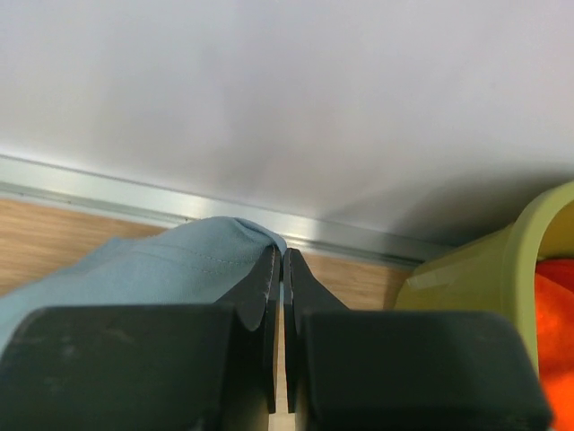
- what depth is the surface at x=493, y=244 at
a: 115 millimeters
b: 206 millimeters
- b
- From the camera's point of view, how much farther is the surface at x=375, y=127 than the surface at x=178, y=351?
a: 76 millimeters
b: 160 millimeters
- b
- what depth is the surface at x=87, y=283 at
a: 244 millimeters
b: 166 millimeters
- a
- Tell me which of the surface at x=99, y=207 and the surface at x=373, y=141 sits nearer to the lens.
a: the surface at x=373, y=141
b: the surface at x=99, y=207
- a
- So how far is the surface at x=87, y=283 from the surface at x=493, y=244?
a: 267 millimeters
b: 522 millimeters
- a
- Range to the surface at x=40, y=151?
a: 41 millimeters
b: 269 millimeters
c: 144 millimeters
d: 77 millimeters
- b
